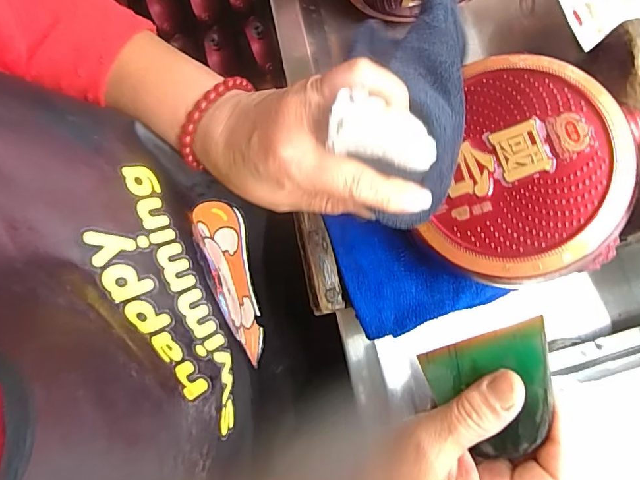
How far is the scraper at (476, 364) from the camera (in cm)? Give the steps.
Endpoints: (421, 371), (545, 331)
Physical size ~ 6.9 cm
Apparent size = sqrt((545 - 421)**2 + (371 - 331)**2) = 130 px
Focal length ~ 430 px
Depth = focal length * physical size / apparent size = 430 * 6.9 / 130 = 22.8 cm
